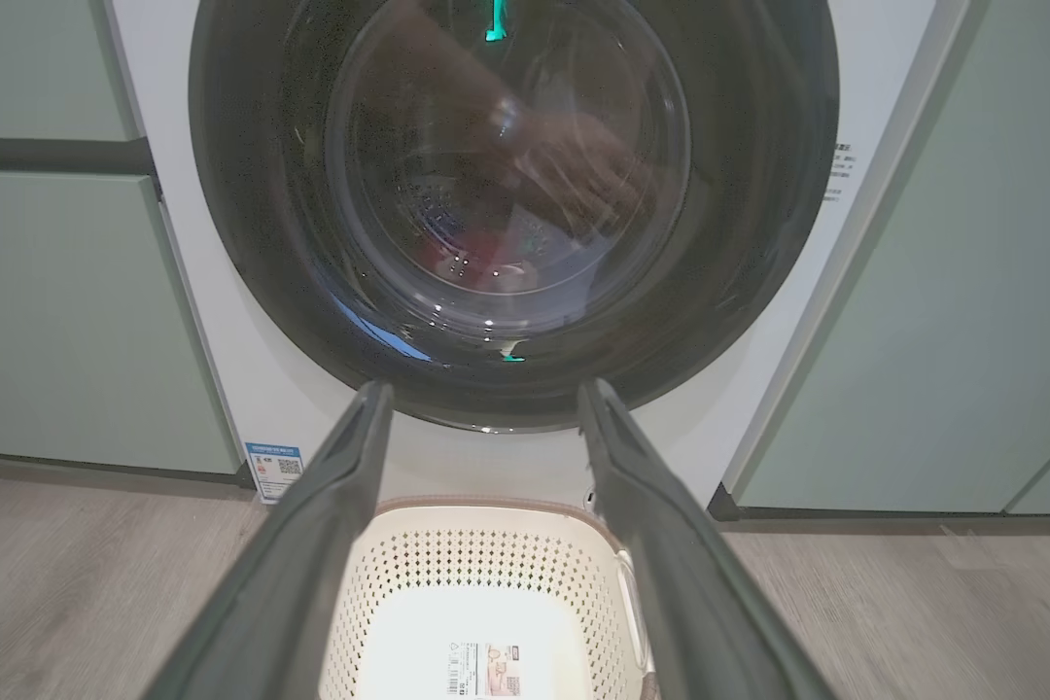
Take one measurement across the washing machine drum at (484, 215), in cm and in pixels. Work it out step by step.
Real span ≈ 47.9 cm
Edge pixels: (212, 215), (815, 215)
Span in the image = 815 - 212 = 603 px
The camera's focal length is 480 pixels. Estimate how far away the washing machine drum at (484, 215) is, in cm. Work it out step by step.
Depth = focal length · real span / span in the image = 480 · 47.9 / 603 = 38.1 cm
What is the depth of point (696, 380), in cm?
50.3
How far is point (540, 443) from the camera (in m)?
0.56
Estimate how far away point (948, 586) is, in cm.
63.1
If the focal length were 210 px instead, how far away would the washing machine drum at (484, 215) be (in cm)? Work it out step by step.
Depth = focal length · real span / span in the image = 210 · 47.9 / 603 = 16.7 cm
